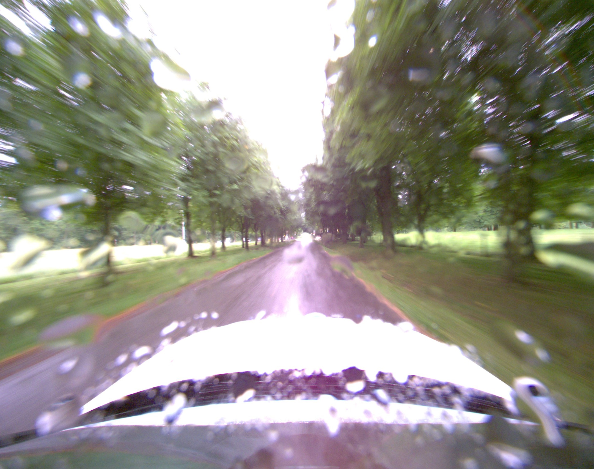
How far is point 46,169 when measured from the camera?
8.32m

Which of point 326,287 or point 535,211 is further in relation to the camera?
point 535,211

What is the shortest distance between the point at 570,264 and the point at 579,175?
14.0 ft

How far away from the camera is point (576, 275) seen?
7.76 m

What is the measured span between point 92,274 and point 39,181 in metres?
7.64

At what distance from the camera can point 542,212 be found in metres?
12.7

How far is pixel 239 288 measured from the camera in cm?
666

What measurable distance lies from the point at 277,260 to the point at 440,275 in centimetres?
896

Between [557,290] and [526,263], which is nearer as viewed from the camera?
[557,290]

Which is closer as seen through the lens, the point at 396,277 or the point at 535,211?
the point at 396,277

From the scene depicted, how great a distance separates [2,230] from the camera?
248 feet

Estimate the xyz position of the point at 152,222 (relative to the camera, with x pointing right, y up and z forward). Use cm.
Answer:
(-1498, 106, 2233)

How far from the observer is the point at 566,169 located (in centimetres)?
1043

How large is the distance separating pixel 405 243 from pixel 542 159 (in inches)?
624

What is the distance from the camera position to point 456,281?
750 centimetres

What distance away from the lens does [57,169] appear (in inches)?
319

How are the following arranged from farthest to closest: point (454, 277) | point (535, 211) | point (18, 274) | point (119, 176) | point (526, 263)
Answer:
point (18, 274) > point (535, 211) > point (526, 263) > point (119, 176) > point (454, 277)

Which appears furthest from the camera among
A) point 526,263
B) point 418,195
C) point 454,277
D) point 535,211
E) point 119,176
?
point 418,195

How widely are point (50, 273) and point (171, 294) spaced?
16.2 meters

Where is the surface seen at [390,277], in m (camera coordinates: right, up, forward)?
(3.92, -1.93, 9.74)

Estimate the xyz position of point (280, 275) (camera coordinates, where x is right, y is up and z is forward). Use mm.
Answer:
(-783, -1599, 8439)

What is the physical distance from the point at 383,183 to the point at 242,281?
1261 cm

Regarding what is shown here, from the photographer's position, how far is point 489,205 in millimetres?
14469
